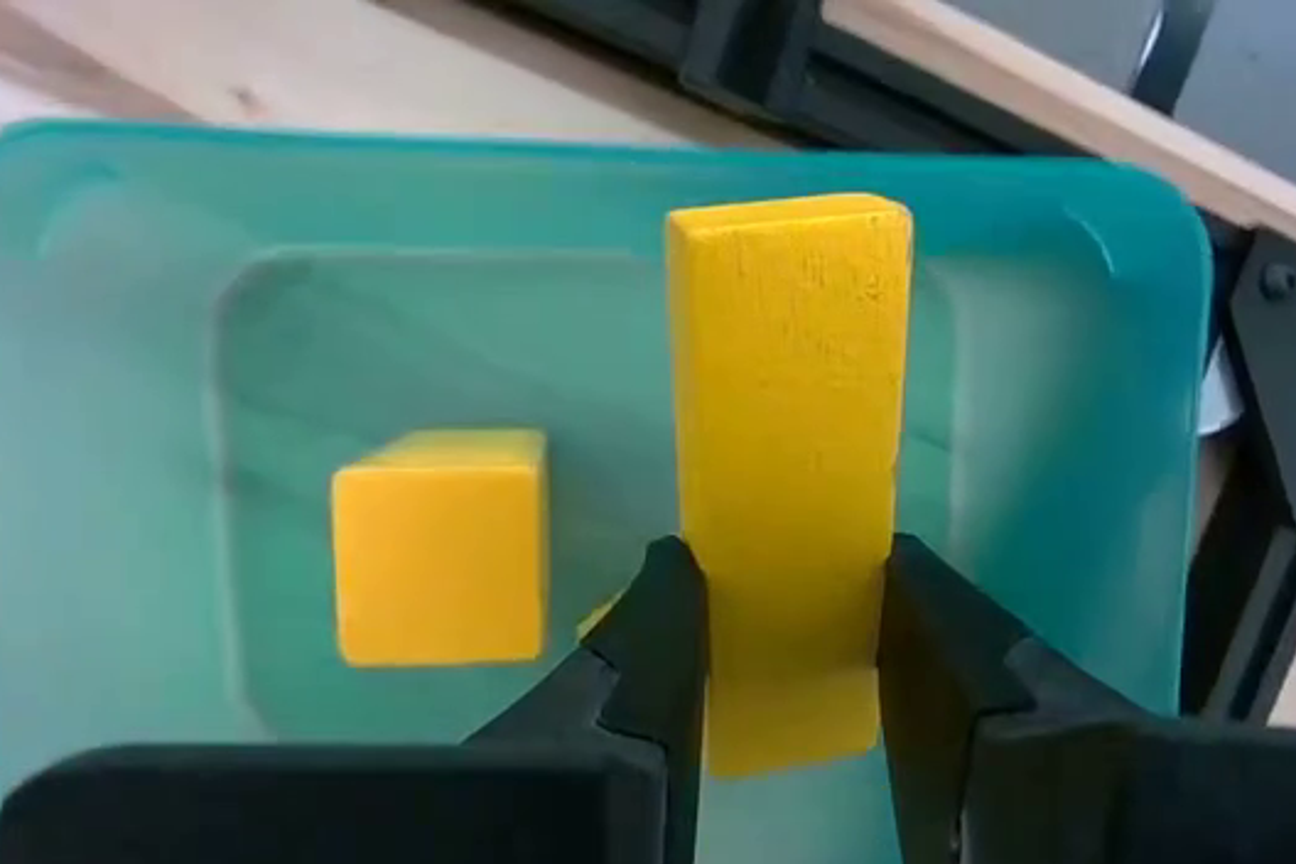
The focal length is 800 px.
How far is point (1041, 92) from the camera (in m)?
0.190
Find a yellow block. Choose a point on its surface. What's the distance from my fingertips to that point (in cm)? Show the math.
Where the fingertips would meet: pixel (757, 584), depth: about 10.9 cm
Yellow block: pixel (794, 266), depth: about 8.0 cm
Forward = object depth - fingertip depth = 8.0 - 10.9 = -2.9 cm
Right of the fingertips: about 0.1 cm
Down from the fingertips: about -3.7 cm
Total distance = sqrt(forward^2 + right^2 + down^2) = sqrt((-2.9)^2 + 0.1^2 + (-3.7)^2) = 4.7 cm
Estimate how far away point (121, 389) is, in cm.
16.2
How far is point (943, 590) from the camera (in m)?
0.086
